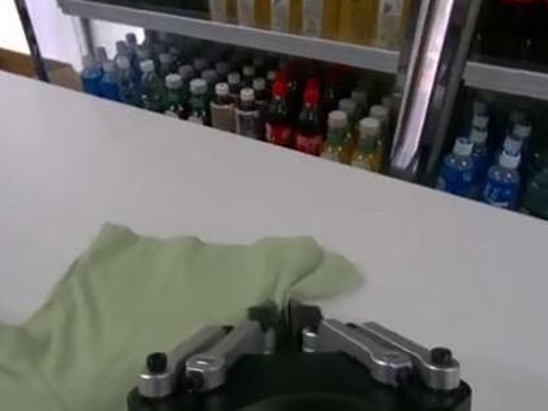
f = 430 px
| depth at the green sleeve at 178,276 | 235 millimeters. |
| the point at 215,306 depth estimate | 220 millimeters. |
| camera range to the point at 463,305 | 214 millimeters. |
| depth reading for the point at 391,45 | 756 millimeters. |
| farther object (the point at 233,62 | the point at 444,334) | The point at 233,62. |
| lens-to-point at 513,306 distance | 213 millimeters. |
